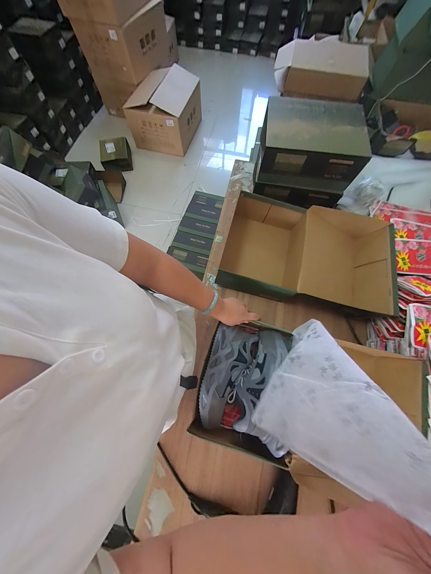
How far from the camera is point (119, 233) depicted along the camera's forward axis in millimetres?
285

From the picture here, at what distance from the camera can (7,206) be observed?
6.43 inches

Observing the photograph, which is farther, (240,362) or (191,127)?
(191,127)

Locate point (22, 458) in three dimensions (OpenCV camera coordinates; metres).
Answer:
(-0.129, 0.115, 0.128)

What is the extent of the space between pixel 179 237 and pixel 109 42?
1.856m

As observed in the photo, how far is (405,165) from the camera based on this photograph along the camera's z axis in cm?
83.6

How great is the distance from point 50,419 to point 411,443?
331 millimetres

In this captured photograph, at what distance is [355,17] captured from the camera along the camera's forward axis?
1.191 metres

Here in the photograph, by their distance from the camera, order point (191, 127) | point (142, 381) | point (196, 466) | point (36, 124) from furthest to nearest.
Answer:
point (191, 127) → point (36, 124) → point (196, 466) → point (142, 381)

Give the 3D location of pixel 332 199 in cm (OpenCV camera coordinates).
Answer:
(44.8, -33.3, 73.3)

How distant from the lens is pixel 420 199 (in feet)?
2.718

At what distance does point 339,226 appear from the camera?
2.373 feet

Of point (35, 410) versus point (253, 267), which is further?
point (253, 267)

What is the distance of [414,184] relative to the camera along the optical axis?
0.830 meters

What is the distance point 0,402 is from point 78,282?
0.103 meters

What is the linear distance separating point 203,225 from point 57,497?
4.579ft

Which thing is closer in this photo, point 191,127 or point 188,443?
point 188,443

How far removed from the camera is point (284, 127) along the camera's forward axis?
63.1 cm

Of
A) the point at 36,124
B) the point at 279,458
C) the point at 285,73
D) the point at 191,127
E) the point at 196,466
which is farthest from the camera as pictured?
the point at 191,127

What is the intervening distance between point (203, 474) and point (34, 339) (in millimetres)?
605

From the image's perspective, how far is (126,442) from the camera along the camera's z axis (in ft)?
0.601

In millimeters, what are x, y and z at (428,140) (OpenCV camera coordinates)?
(871, -600, 786)

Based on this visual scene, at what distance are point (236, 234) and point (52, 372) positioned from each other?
72.0 centimetres
